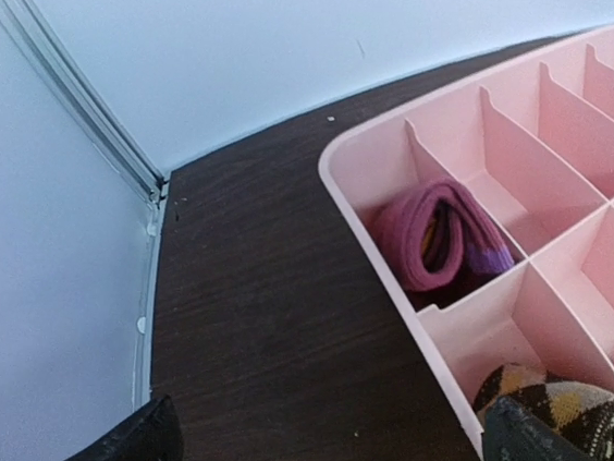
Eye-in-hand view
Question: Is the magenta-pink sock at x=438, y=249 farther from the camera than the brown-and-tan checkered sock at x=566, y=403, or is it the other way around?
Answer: magenta-pink sock

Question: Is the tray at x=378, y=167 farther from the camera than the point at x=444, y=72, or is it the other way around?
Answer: point at x=444, y=72

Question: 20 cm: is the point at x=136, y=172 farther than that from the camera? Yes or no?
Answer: Yes

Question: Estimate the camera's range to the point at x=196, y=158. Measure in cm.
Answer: 42.6

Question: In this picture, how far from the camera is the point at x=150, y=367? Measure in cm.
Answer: 26.2

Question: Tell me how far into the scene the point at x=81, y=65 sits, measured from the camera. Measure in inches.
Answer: 13.2

